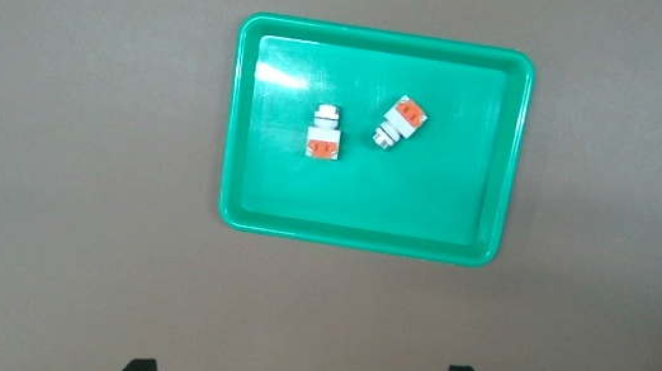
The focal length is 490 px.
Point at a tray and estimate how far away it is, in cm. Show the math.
Pixel: (469, 153)
Endpoints: (228, 119), (517, 162)
Size in pixels = √((517 - 228)² + (162 - 119)²) = 292 px
True size ≈ 33.8 cm
Distance = focal length · true size / size in pixels = 490 · 33.8 / 292 = 56.7 cm
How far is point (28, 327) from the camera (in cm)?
64.8
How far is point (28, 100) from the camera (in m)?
0.594
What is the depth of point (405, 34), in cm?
55.2
